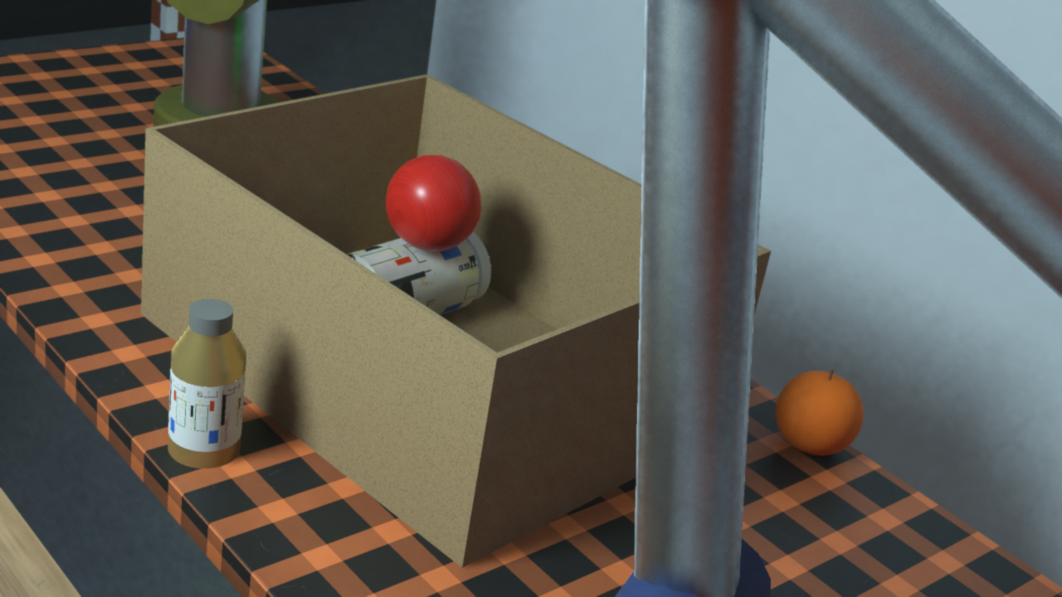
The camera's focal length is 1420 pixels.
Tell me the distance between the camera and the bottle seen at [207, 388]. (Unit: meters)
Answer:
0.997 metres, roughly.
camera-to-surface at [249, 167] minus camera-to-surface at [426, 474] in meters?
Answer:
Around 0.232 metres, I think.
Can you tell if the surface at [619, 170] is closer to the camera than the surface at [347, 311]? Reply YES or NO.
Answer:
NO
At what distance from the camera does the surface at [495, 357] appear in meters?
Answer:
About 0.897 metres from the camera.
